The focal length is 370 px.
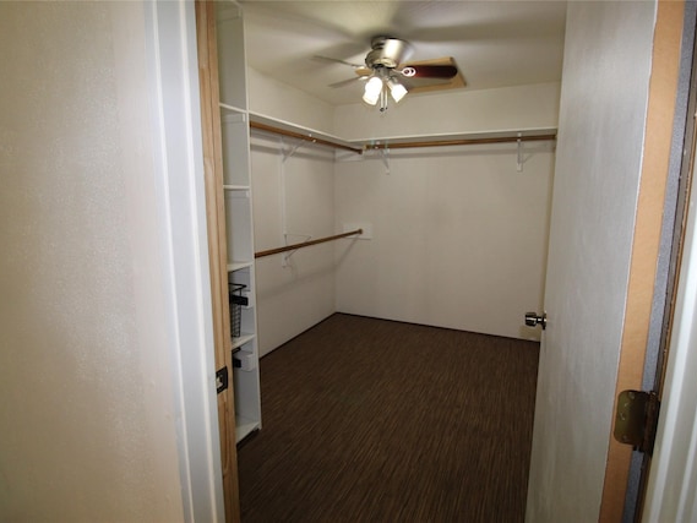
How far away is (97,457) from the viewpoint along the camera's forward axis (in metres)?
1.04

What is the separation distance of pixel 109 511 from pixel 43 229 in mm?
799

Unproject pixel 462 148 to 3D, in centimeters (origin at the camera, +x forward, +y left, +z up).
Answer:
(358, -112, 110)

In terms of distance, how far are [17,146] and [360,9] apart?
1.61 m

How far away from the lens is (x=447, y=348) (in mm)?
3471

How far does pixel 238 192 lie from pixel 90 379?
1.27 metres

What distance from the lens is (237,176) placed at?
2.07 metres

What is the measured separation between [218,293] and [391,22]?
73.4 inches

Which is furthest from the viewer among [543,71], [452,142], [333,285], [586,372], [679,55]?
[333,285]

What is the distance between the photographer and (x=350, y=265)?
4333 mm

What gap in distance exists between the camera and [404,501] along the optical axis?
1.76 m

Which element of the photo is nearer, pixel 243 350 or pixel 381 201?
pixel 243 350

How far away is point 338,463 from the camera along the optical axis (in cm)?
202

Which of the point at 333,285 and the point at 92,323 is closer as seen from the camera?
the point at 92,323

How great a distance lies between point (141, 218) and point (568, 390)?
1003 millimetres

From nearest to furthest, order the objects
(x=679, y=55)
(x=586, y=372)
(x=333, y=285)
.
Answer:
(x=679, y=55), (x=586, y=372), (x=333, y=285)

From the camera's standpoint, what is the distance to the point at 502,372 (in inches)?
118

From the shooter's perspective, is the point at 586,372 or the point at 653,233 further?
the point at 586,372

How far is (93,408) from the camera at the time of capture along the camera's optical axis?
3.27 feet

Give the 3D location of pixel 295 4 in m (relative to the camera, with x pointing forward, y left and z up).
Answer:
(1.85, 0.26, 1.28)

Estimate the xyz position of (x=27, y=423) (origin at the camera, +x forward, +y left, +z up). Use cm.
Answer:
(120, 101, -51)

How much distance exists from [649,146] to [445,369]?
281 centimetres

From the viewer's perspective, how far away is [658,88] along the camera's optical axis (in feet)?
1.63
